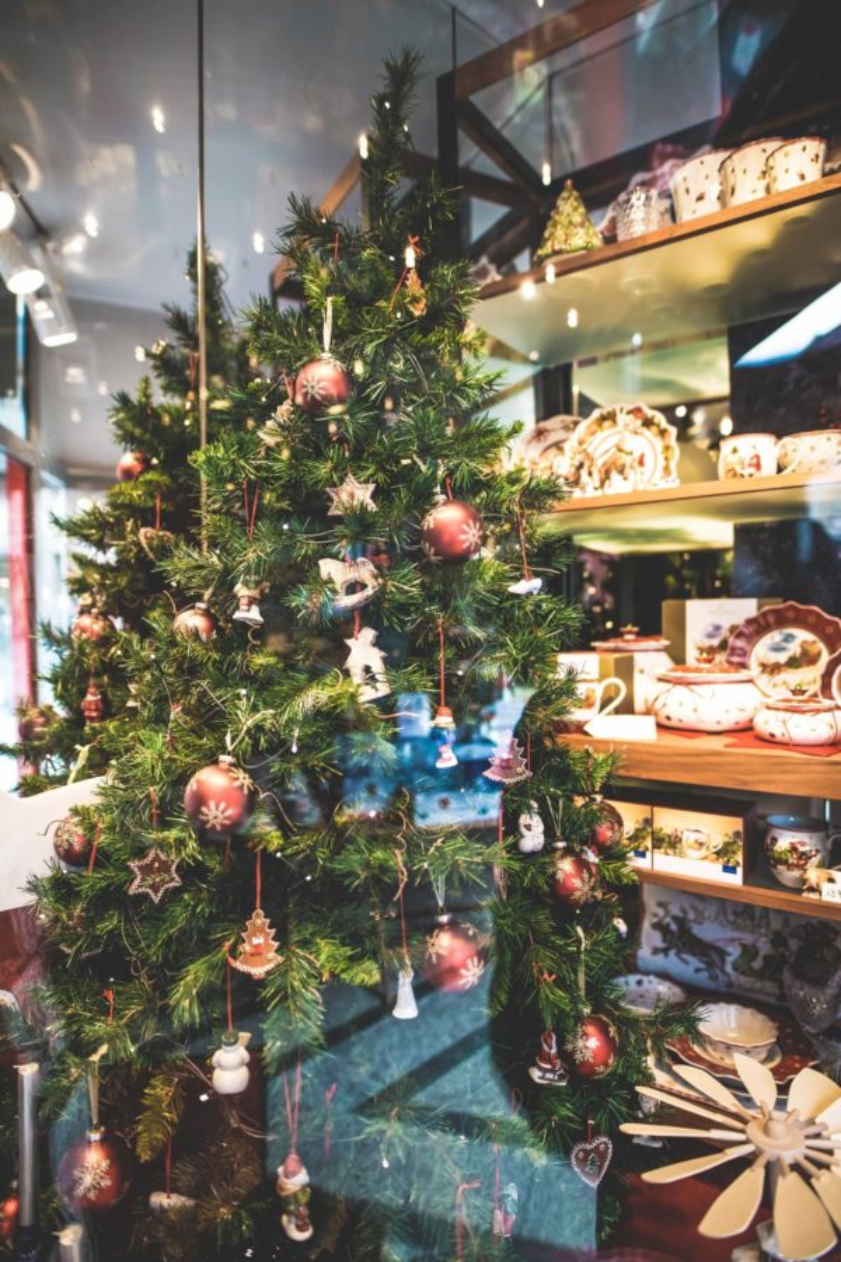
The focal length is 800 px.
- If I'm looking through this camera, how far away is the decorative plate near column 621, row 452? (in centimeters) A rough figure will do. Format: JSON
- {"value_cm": 122}
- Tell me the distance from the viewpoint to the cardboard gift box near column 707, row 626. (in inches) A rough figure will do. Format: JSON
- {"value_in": 51}
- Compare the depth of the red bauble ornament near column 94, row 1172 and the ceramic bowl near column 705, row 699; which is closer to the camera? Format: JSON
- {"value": "red bauble ornament"}
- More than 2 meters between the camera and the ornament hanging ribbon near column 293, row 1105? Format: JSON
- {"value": false}
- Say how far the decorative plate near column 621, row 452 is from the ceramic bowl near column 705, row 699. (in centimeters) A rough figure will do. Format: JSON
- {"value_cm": 39}
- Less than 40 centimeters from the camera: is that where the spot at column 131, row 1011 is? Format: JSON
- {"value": false}
